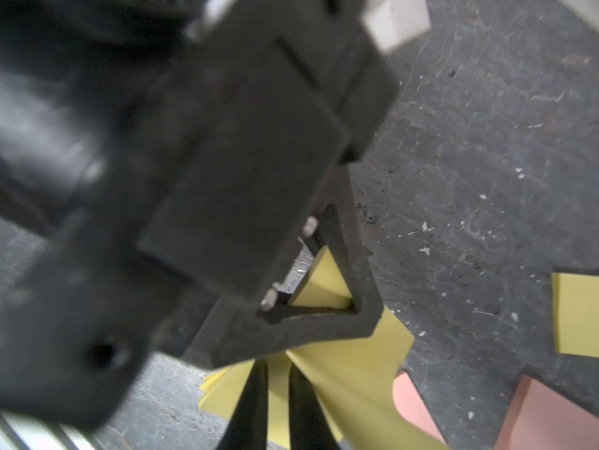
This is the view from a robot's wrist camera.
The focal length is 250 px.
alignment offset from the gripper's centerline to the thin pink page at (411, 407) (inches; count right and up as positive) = [+5, -7]
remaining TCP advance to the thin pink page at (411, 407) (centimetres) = 9
